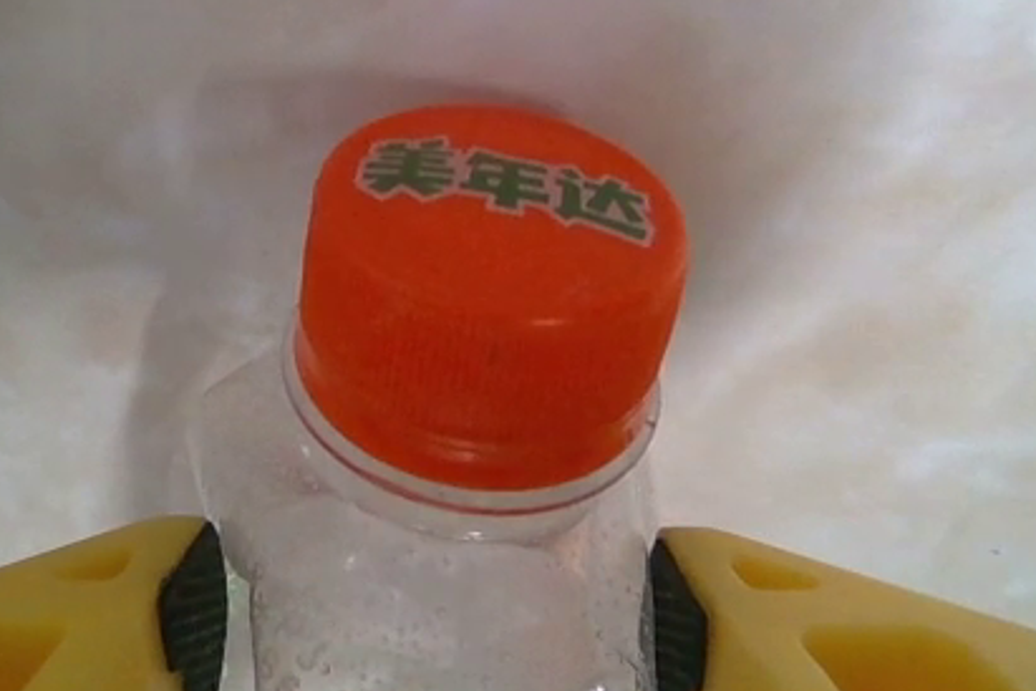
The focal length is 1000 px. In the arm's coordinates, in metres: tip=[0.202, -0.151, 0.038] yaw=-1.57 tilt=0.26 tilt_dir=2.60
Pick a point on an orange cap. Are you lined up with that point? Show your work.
Orange cap: at (490, 250)
Spot straight below the gripper: (435, 569)
Error right in the image ≈ 0.004 m
Error up in the image ≈ 0.041 m
Image right, in the arm's axes = (cos(yaw), sin(yaw)) = (cos(-1.57), sin(-1.57)) = (0.001, -1.000)
Image up, in the arm's axes = (-sin(yaw), cos(yaw)) = (1.000, 0.001)
Move = error right × image right + error up × image up = 0.004 × (0.001, -1.000) + 0.041 × (1.000, 0.001) = (0.041, -0.004) m
Target = tip + move = (0.202, -0.151) + (0.041, -0.004) = (0.243, -0.155) m
Length of the move = √(0.041² + (-0.004)²) = 0.041 m
Lined up (within 0.02 m)? 0.041 ≥ 0.02, so no
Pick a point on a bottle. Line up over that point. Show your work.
Bottle: at (424, 487)
Spot straight below the gripper: (435, 569)
Error right in the image ≈ 0.000 m
Error up in the image ≈ 0.025 m
Image right, in the arm's axes = (cos(yaw), sin(yaw)) = (cos(-1.57), sin(-1.57)) = (0.001, -1.000)
Image up, in the arm's axes = (-sin(yaw), cos(yaw)) = (1.000, 0.001)
Move = error right × image right + error up × image up = 0.000 × (0.001, -1.000) + 0.025 × (1.000, 0.001) = (0.025, 0.000) m
Target = tip + move = (0.202, -0.151) + (0.025, 0.000) = (0.227, -0.151) m
Length of the move = √(0.025² + 0.000²) = 0.025 m
Lined up already (within 0.02 m)? 0.025 ≥ 0.02, so no
